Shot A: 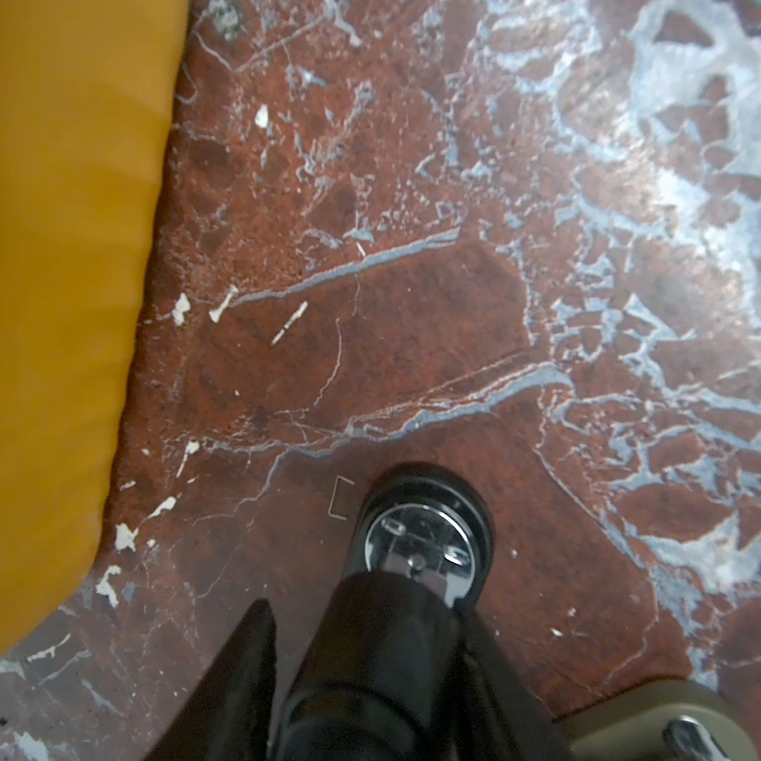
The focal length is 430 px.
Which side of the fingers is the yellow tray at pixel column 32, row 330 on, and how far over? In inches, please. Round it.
left: 3

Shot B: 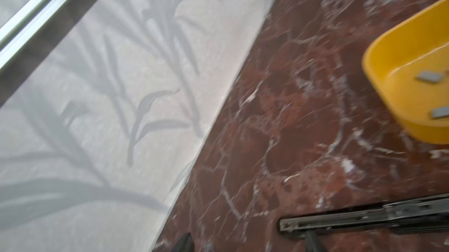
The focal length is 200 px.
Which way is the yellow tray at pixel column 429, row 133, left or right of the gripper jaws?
right

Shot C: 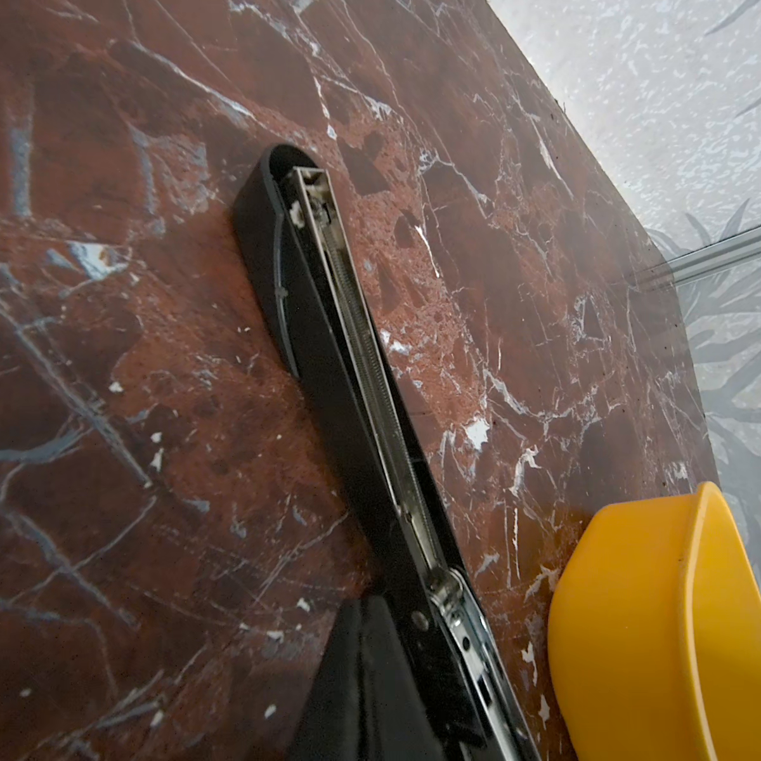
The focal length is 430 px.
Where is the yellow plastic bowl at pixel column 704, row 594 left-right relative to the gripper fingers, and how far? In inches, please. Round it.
right: 9

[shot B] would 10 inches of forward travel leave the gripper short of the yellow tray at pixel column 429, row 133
no

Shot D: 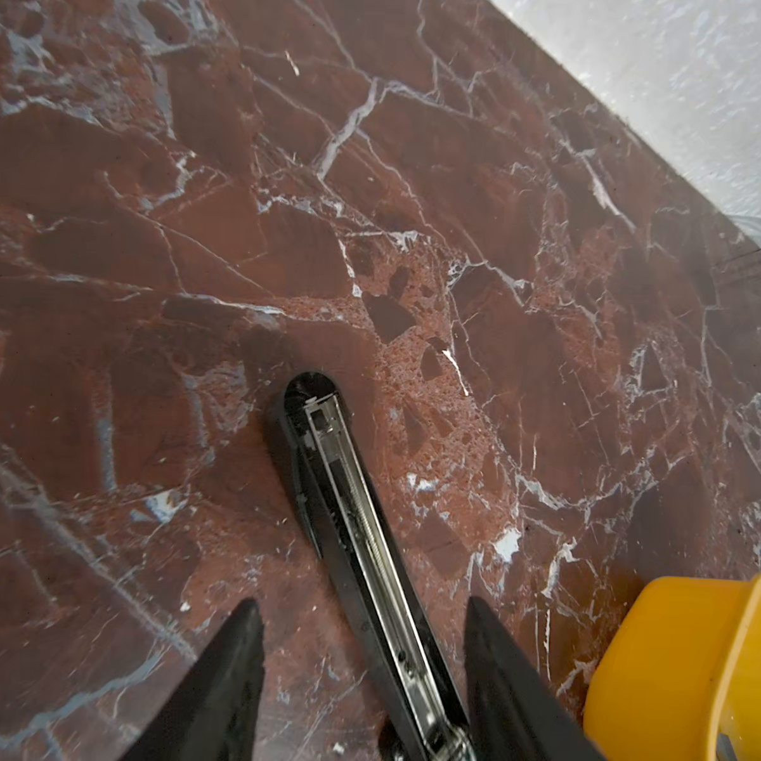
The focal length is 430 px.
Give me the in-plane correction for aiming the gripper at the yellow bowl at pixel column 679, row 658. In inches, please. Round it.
right: 6, down: 5

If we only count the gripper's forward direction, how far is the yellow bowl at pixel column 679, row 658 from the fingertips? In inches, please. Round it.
3

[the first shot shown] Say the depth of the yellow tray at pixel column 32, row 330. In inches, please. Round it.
3

